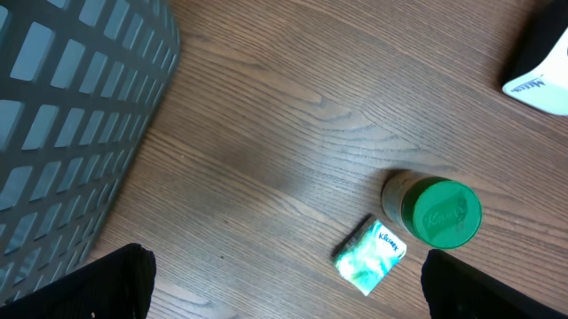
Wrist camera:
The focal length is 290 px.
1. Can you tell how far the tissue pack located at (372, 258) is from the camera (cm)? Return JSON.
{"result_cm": 32.1}
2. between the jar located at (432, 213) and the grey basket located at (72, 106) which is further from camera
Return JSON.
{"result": "jar"}
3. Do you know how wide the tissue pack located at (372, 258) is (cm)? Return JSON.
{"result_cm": 7.4}
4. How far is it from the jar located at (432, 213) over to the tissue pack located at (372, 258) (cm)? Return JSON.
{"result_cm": 9.2}
